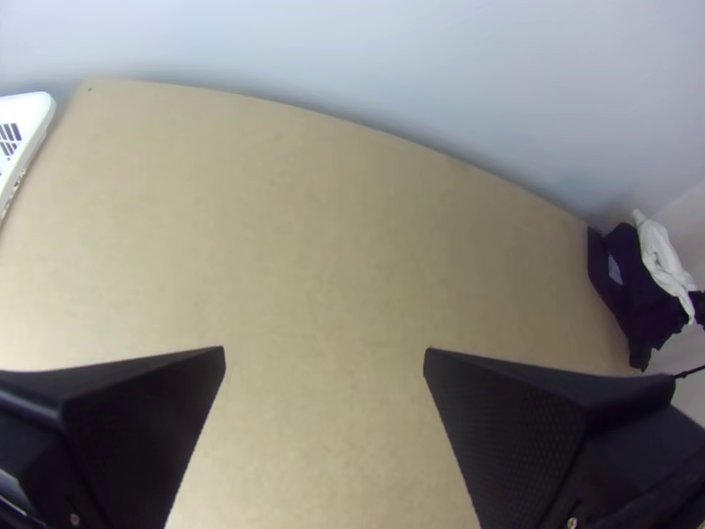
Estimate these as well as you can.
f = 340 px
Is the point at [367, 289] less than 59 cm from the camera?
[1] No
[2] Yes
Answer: [2]
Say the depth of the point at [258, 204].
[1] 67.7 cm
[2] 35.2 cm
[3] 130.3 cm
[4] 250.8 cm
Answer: [2]
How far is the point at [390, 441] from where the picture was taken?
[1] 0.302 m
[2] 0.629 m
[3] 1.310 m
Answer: [1]
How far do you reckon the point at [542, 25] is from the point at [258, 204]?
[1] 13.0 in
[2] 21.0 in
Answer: [2]
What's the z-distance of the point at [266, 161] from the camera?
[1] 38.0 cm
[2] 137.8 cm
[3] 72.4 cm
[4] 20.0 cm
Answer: [1]
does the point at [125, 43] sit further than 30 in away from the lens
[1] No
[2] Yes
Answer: [1]
